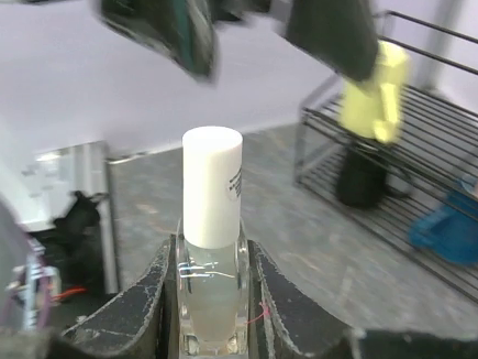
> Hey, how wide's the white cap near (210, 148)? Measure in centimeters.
1.5 centimeters
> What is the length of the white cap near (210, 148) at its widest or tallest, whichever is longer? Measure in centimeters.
3.3 centimeters
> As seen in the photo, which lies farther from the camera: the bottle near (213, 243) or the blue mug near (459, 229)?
the blue mug
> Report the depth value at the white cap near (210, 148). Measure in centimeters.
10.6 centimeters
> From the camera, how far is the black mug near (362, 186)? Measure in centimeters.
65.6 centimeters
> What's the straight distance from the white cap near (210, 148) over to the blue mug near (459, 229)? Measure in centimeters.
56.5 centimeters
